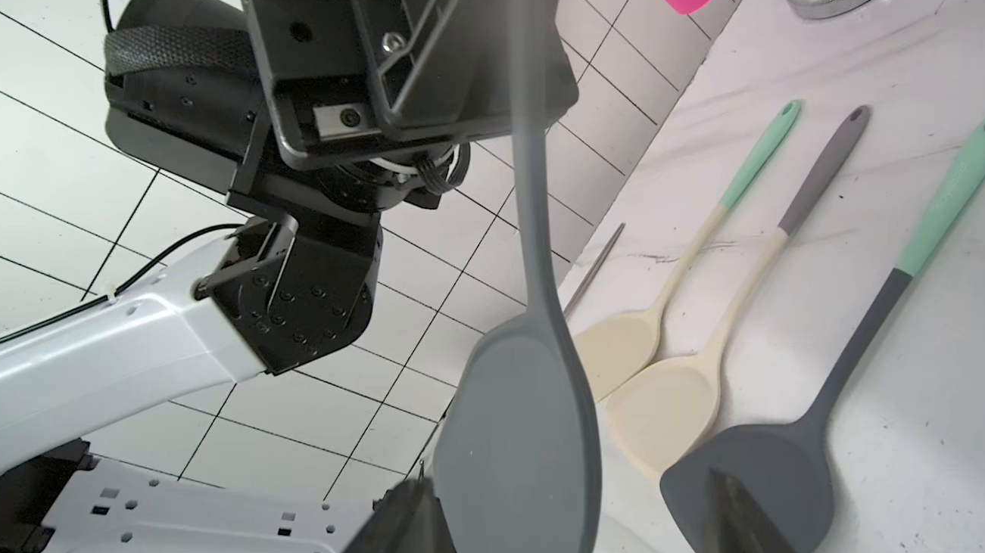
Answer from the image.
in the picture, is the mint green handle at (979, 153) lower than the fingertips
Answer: no
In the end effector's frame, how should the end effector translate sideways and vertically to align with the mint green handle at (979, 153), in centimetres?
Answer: right 25.8 cm, then down 2.1 cm
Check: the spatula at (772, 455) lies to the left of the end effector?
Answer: no
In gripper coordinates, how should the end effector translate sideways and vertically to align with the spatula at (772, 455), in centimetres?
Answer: right 13.2 cm, then down 18.4 cm
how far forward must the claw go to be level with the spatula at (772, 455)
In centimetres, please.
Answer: 16.4 cm
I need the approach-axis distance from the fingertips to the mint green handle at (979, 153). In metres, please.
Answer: 0.239 m
